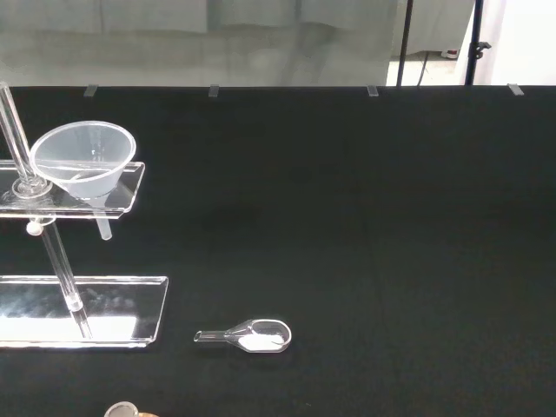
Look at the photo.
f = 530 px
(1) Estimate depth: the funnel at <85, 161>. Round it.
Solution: Looking through the camera, the funnel at <85, 161> is about 0.52 m away.
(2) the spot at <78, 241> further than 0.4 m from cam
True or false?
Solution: true
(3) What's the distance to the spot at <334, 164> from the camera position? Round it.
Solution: The estimated depth of the spot at <334, 164> from the camera is 0.86 m.
